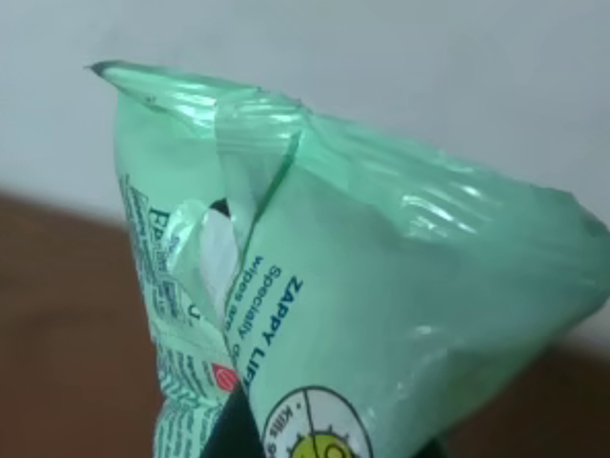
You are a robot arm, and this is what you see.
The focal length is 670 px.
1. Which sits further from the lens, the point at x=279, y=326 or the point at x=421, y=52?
point at x=421, y=52
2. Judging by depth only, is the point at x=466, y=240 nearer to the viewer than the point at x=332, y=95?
yes
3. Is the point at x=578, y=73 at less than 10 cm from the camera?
no
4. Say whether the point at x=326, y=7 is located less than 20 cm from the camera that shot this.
no
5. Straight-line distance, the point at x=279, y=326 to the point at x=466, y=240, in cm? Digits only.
2.3
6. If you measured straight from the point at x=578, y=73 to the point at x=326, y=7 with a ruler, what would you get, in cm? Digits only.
11.8
